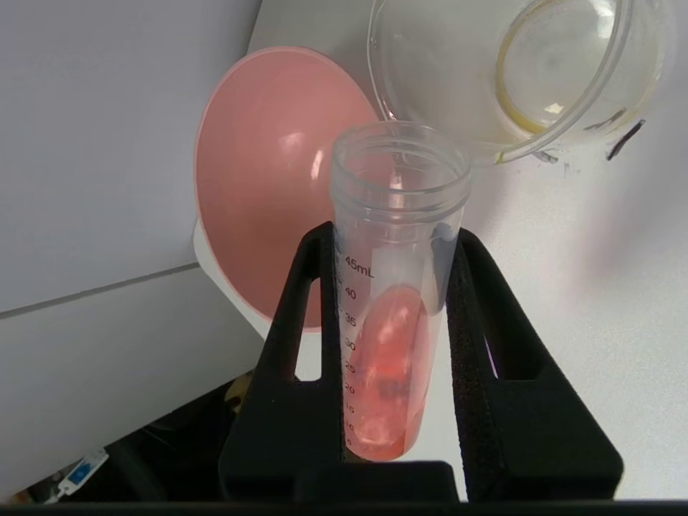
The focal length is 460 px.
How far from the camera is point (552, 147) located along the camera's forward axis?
0.751 ft

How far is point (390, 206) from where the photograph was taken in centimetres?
10.0

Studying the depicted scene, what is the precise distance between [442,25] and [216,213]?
0.570ft

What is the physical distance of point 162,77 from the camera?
0.306 metres

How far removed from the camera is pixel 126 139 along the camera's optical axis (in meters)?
0.316

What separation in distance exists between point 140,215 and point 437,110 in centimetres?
24.7

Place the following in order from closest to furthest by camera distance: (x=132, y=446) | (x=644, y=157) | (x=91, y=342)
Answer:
(x=644, y=157), (x=91, y=342), (x=132, y=446)

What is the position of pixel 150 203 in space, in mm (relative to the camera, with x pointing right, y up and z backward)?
(-154, 44, -370)

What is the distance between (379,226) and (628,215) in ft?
0.557

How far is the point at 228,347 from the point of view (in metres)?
0.710

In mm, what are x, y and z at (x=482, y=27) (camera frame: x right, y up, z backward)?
(71, 118, -235)

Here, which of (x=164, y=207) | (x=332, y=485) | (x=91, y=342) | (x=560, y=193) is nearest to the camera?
(x=332, y=485)

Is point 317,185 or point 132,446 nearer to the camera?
point 317,185

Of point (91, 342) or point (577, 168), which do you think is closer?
point (577, 168)

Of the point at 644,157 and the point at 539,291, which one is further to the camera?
the point at 539,291

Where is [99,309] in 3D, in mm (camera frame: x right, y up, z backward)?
(-215, -46, -408)

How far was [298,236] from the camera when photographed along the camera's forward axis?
31.7cm

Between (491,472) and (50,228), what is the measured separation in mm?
338

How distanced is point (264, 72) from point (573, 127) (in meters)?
0.160

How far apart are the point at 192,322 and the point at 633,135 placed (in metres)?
0.485

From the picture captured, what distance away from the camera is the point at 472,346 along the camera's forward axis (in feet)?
0.286

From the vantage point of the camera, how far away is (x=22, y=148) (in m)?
0.271

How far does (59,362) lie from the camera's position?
1.377ft
